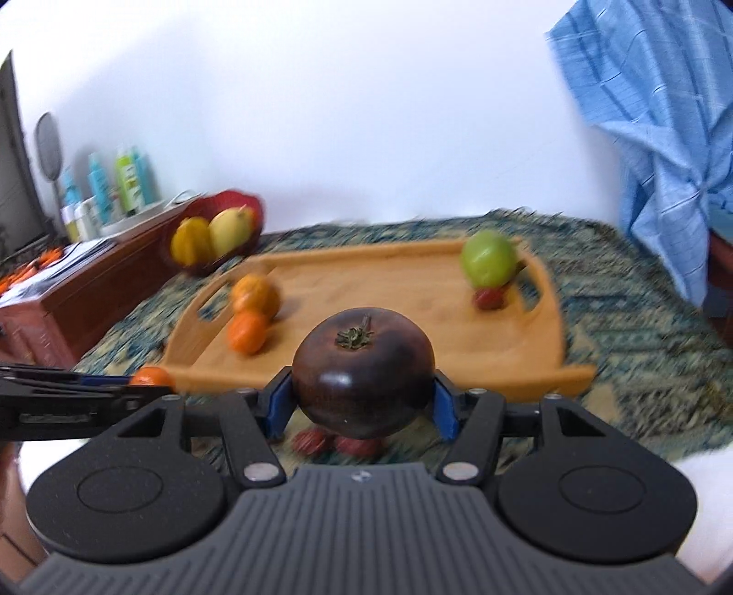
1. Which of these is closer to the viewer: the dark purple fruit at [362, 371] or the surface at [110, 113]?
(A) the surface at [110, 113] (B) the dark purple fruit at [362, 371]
B
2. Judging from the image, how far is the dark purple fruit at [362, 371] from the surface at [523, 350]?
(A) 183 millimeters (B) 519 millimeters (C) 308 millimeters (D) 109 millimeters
A
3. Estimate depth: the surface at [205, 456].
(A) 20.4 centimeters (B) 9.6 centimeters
A
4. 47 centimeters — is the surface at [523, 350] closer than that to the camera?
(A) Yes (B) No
A
